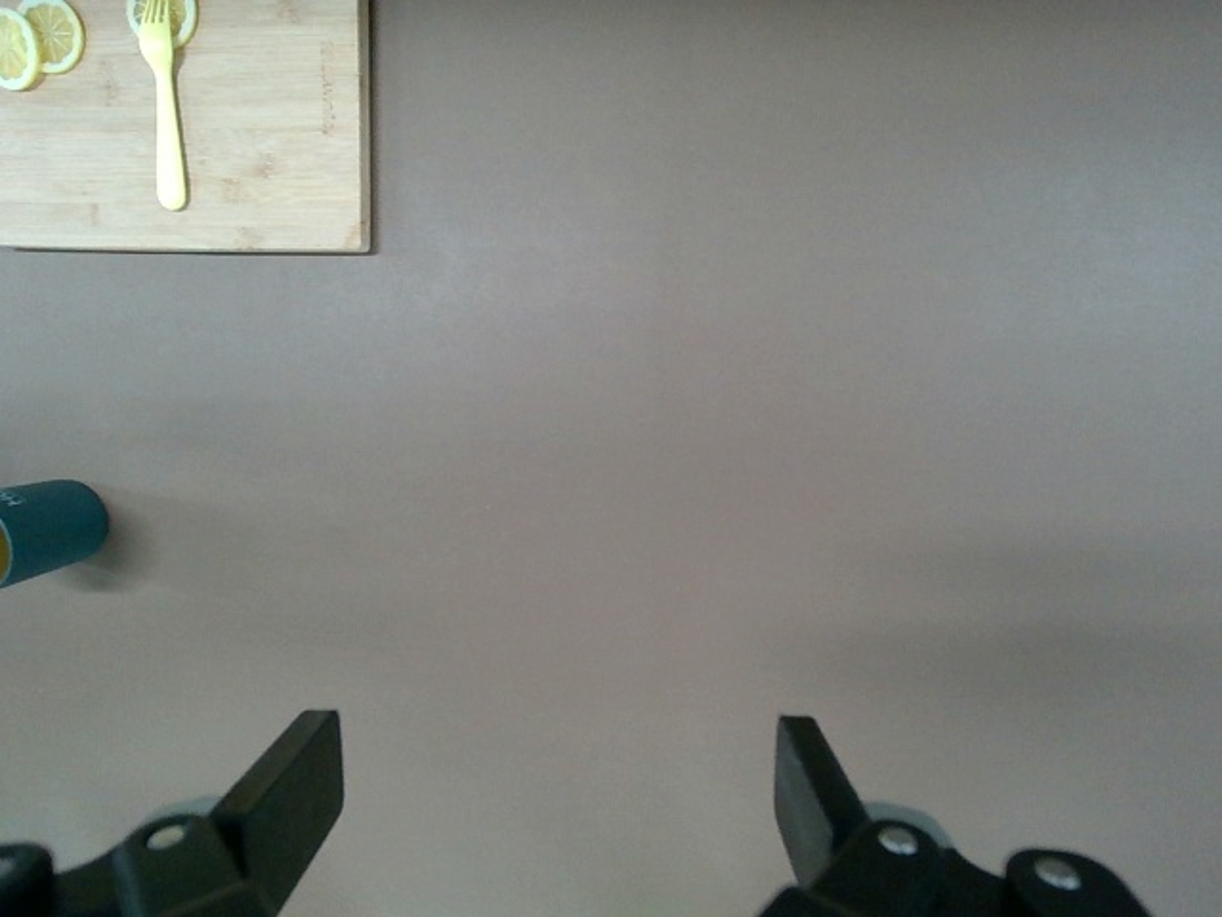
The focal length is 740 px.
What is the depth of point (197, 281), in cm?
62.2
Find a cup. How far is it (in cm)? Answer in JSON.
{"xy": [48, 530], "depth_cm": 60.5}
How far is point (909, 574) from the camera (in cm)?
57.2
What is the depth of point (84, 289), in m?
0.637
